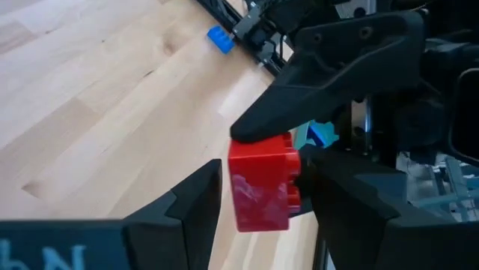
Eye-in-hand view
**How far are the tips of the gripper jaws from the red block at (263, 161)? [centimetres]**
2.8 cm

